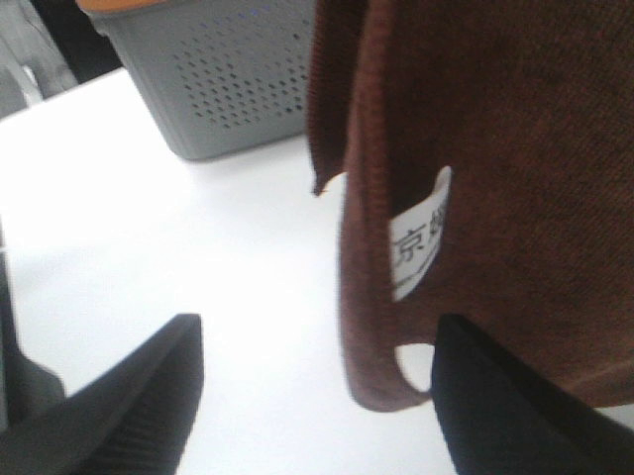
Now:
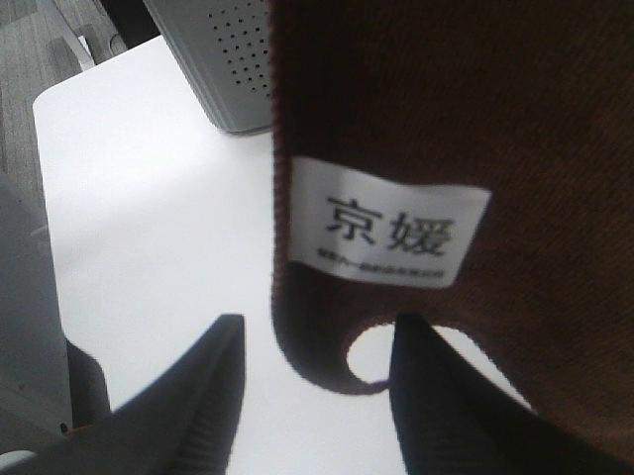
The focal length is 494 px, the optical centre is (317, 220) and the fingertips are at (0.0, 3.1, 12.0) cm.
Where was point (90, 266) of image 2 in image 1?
[48, 286]
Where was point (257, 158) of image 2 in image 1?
[217, 182]
